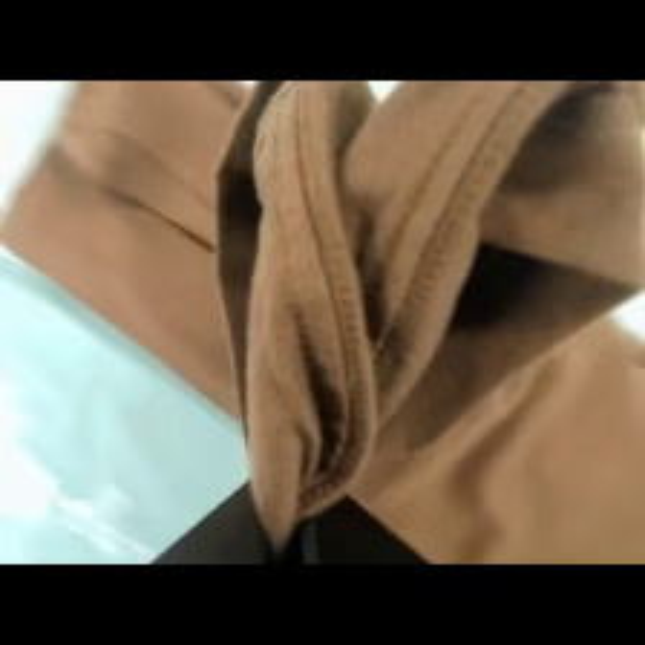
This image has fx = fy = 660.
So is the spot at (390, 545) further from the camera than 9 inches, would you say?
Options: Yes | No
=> No
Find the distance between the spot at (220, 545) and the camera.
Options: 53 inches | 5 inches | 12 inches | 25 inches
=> 5 inches
